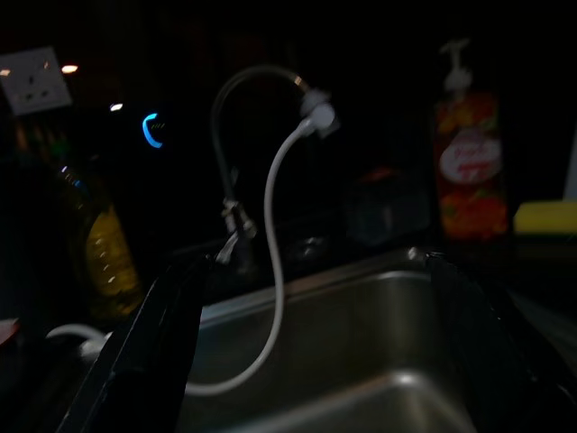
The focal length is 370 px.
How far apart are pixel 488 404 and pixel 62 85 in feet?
2.11

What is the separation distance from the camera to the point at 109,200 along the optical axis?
532 millimetres

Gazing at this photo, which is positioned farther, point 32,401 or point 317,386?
point 317,386

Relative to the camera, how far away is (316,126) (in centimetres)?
47.0

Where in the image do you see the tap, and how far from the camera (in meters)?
(217, 117), 0.525 meters

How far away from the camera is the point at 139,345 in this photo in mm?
66

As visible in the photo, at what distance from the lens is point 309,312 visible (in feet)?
1.81

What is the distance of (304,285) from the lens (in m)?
0.56

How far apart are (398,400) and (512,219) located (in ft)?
1.04

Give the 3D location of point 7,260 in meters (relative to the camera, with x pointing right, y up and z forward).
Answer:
(-0.373, -0.071, 0.475)

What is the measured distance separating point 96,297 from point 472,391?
0.59 m

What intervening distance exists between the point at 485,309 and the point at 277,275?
477 mm

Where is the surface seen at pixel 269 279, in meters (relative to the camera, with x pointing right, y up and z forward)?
(-0.033, -0.113, 0.567)

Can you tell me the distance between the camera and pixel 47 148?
49.6cm

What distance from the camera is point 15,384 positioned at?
0.37 meters

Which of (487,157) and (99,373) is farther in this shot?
(487,157)

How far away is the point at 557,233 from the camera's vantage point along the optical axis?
488mm
